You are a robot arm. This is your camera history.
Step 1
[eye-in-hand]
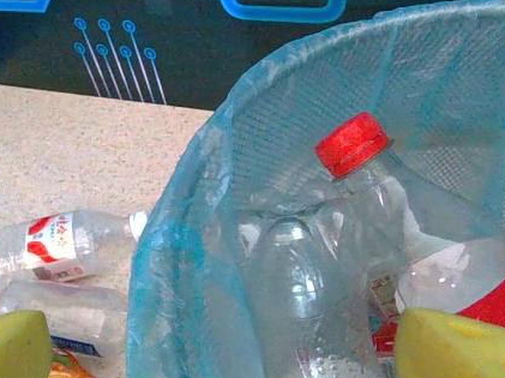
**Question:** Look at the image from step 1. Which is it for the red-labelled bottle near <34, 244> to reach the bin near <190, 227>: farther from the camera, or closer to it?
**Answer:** Closer.

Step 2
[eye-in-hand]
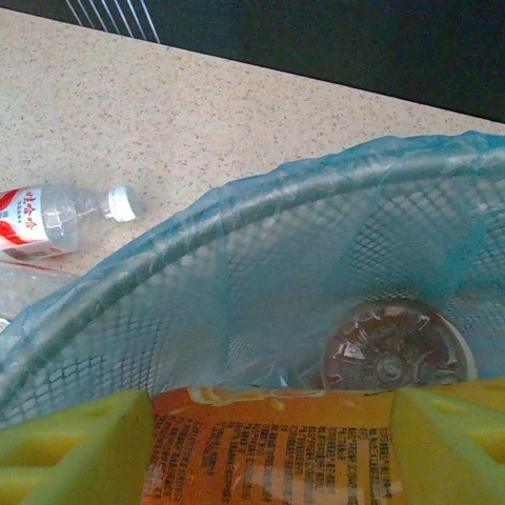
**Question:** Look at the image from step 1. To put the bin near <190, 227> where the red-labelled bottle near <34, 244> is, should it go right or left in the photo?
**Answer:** Left.

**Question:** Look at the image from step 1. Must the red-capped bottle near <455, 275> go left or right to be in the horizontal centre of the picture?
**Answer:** Left.

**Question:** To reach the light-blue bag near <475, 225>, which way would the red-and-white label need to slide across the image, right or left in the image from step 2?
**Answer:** Right.

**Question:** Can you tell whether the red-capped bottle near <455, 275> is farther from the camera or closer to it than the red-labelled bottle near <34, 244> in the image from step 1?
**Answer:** Closer.

